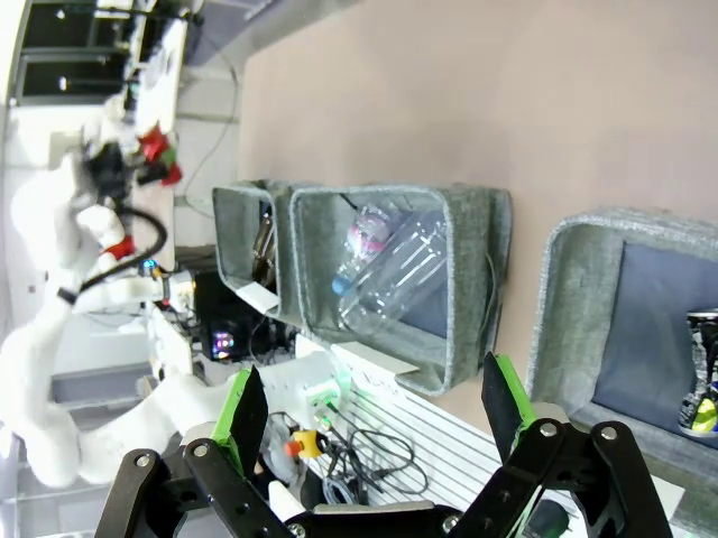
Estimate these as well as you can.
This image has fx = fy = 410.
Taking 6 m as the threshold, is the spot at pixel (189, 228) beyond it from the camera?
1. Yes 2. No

2

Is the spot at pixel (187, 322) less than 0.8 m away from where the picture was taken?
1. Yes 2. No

2

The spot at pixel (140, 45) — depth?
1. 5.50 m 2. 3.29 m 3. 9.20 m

2

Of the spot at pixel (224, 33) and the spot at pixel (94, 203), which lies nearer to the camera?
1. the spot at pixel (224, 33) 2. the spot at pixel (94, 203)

2

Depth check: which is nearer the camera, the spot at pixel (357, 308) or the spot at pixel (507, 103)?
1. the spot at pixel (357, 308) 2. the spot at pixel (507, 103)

2

